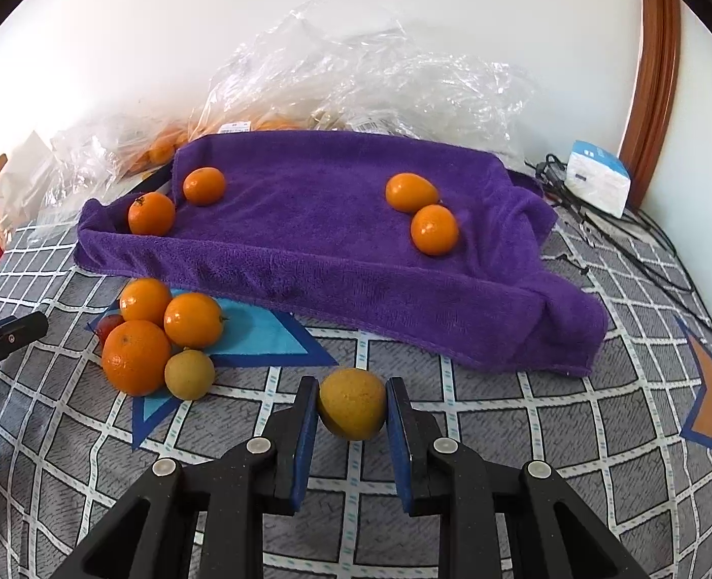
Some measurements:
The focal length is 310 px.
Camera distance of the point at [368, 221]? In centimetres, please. around 22.9cm
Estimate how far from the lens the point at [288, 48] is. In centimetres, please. around 31.1cm
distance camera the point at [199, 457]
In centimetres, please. around 11.0cm
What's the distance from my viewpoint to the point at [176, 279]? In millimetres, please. around 176mm
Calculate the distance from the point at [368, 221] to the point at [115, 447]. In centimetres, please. around 21.8cm
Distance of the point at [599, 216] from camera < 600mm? yes
